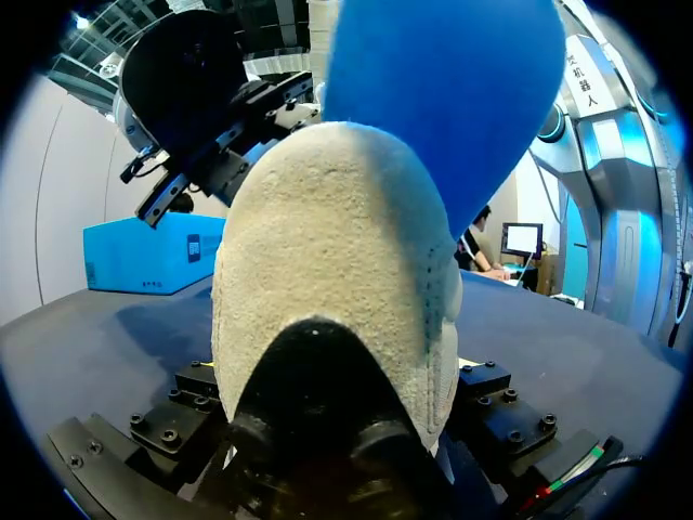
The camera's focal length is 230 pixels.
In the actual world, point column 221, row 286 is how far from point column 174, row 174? 0.091 m
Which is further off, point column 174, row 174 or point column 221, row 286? point column 174, row 174
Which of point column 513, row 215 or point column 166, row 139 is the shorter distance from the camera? point column 166, row 139
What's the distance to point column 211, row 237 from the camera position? 0.489 m
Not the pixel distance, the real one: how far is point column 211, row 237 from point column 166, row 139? 0.467 m
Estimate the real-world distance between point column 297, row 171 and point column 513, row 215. 3.181 m
